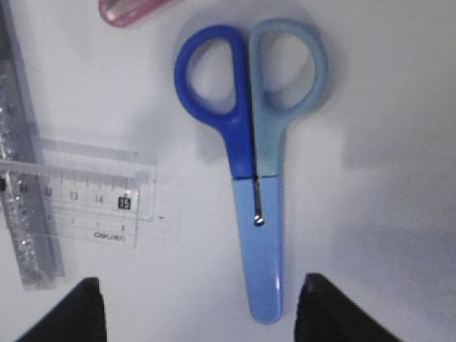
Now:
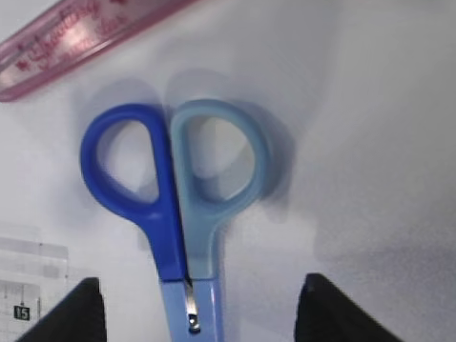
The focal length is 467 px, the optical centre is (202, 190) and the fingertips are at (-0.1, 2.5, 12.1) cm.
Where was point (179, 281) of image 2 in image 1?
[249, 178]
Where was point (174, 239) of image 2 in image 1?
[246, 142]
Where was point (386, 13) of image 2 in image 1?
out of view
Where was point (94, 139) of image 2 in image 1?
[187, 56]
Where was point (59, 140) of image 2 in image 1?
[158, 58]
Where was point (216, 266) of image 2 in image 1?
[279, 165]
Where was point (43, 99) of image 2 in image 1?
[148, 25]
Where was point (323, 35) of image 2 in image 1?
out of view
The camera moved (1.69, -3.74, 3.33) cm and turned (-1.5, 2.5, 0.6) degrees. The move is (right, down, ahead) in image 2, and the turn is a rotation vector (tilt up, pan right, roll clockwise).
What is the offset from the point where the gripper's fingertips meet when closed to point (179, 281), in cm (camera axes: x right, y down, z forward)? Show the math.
Match in image 1: (249, 178)
Lens distortion: small
Without the rotation = (249, 178) rotated by (1.5, -2.5, -0.6) degrees = (228, 165)
Disparity in y = 165 − 281 = -116 px
Pixels from centre = 165 − 190 = -25 px
Depth = (focal length × move down − pixels from centre × move ahead) ÷ disparity = (467 × (-3.74) − (-25) × 3.33) ÷ (-116) = (-1746.58 − (-83.25)) ÷ (-116) = -1663.33 ÷ (-116) = 14.3 cm
Right of the camera = (x − centre x) × depth ÷ focal length = (179 − 202) × 14.3 ÷ 467 = -0.7 cm
Down from the camera = (y − centre y) × depth ÷ focal length = (281 − 190) × 14.3 ÷ 467 = 2.8 cm
Offset = (right, down, depth) − fingertips = (-0.7, 2.8, 14.3) − (-0.1, 2.5, 12.1) = (-0.6, 0.3, 2.2) cm
If I closed now, would that point be between the fingertips? no
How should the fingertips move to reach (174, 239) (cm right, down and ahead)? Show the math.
Match in image 1: (246, 142)
Lens distortion: small
Without the rotation = (246, 142) rotated by (1.5, -2.5, -0.6) degrees = (225, 129)
Disparity in y = 129 − 239 = -110 px
Pixels from centre = 129 − 190 = -61 px
Depth = (focal length × move down − pixels from centre × move ahead) ÷ disparity = (467 × (-3.74) − (-61) × 3.33) ÷ (-110) = (-1746.58 − (-203.13)) ÷ (-110) = -1543.45 ÷ (-110) = 14.0 cm
Right of the camera = (x − centre x) × depth ÷ focal length = (174 − 202) × 14.0 ÷ 467 = -0.8 cm
Down from the camera = (y − centre y) × depth ÷ focal length = (239 − 190) × 14.0 ÷ 467 = 1.5 cm
Offset = (right, down, depth) − fingertips = (-0.8, 1.5, 14.0) − (-0.1, 2.5, 12.1) = (-0.7, -1.0, 1.9) cm
If I closed now, would that point be between the fingertips? no
